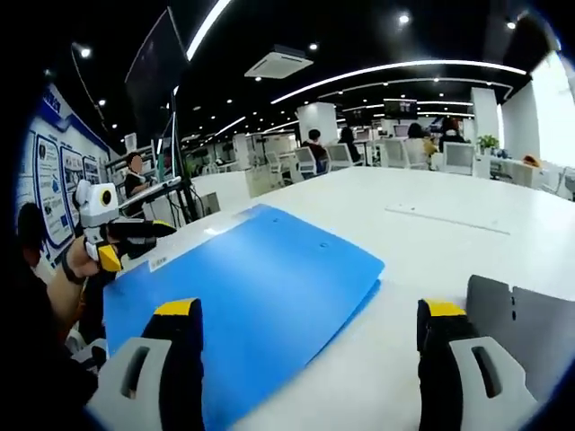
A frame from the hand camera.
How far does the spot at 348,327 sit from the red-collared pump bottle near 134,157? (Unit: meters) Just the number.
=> No red-collared pump bottle in view.
